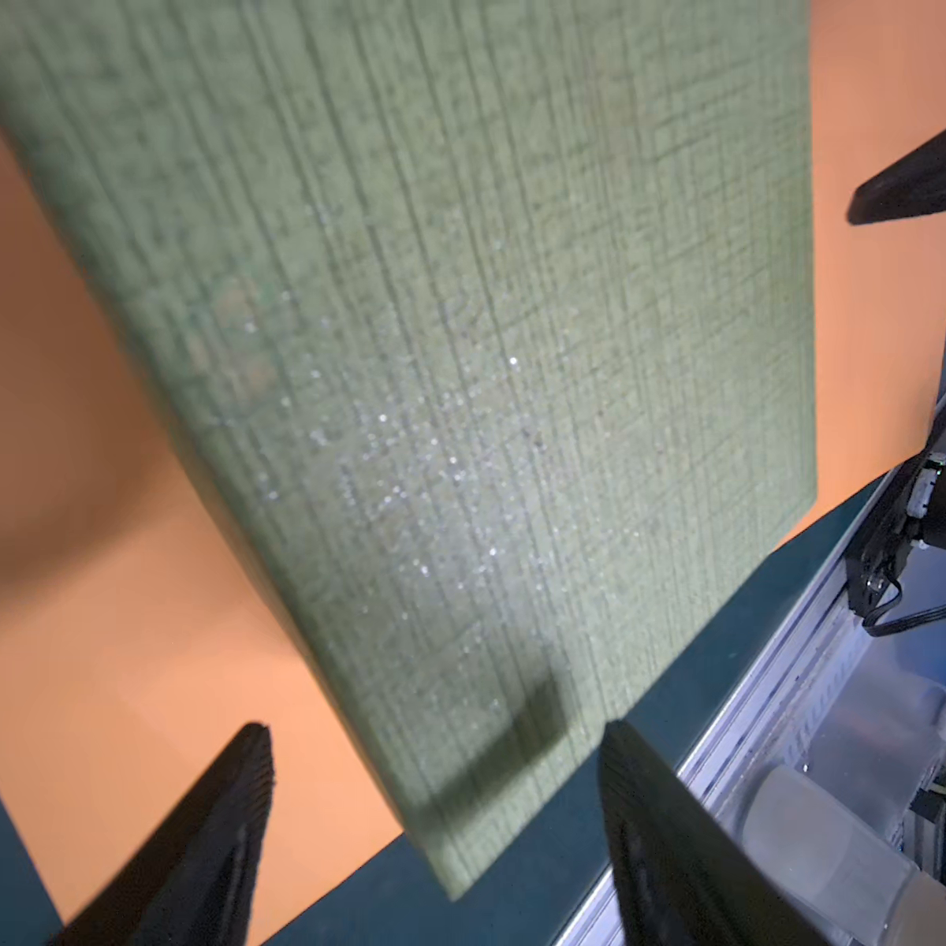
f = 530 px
- the orange sheet seen at (105, 642) lateral side vs the fingertips: left
- the orange sheet seen at (105, 642) forward offset from fingertips along the gripper's pointing direction (inches): 1
